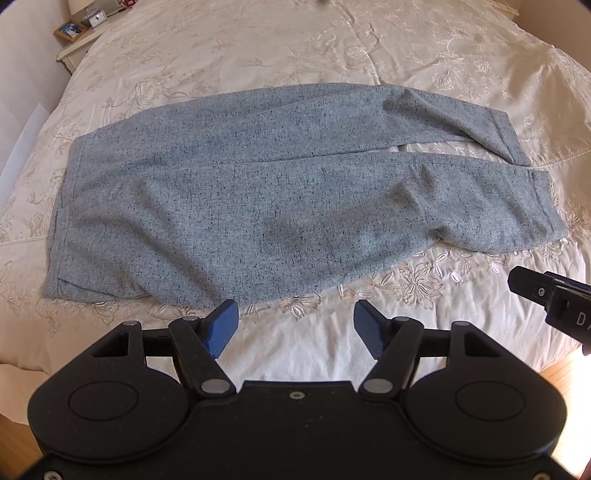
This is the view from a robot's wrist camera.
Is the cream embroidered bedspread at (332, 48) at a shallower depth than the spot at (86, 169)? No.
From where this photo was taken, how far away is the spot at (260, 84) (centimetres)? Approx. 43.3 centimetres.
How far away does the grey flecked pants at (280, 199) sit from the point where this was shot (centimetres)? Approx. 34.1 centimetres.
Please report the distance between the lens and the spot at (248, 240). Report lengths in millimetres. Approx. 327 millimetres.
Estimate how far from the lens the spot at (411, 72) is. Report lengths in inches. Approx. 17.6 inches.
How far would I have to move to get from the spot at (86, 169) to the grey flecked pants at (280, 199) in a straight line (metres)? Approx. 0.364 metres.
